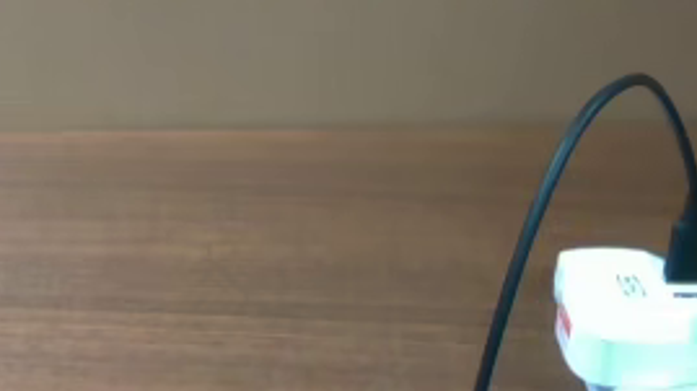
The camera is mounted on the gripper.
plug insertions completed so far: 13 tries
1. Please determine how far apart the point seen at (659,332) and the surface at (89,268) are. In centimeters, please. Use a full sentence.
The distance from the point seen at (659,332) to the surface at (89,268) is 29.0 centimetres.
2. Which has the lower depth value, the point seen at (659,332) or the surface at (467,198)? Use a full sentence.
Between the surface at (467,198) and the point seen at (659,332), the nearer to the camera turns out to be the point seen at (659,332).
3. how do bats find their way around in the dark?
most bats use echolocation, making sounds and listening for the echoes.
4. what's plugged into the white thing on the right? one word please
cable
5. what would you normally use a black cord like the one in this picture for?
it's normally used to carry power or data to a device.
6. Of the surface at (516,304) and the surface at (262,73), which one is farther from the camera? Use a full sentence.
Looking at the surface at (262,73) and the surface at (516,304), the one further back is the surface at (262,73).
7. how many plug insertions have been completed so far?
13 tries have been completed so far.
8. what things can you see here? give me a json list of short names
["black cable", "white plug-like block", "brown wood-grain surface", "plain greyish-brown background"]
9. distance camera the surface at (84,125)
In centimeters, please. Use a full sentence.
Relative to the camera, the surface at (84,125) sits at a depth of 63.2 centimetres.
